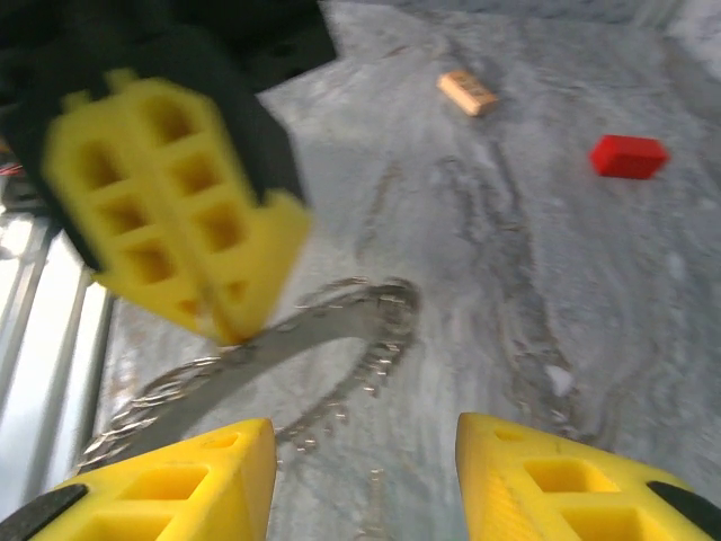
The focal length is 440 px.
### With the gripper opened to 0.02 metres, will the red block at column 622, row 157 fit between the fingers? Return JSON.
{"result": false}

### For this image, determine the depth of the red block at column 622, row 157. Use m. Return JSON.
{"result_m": 0.422}

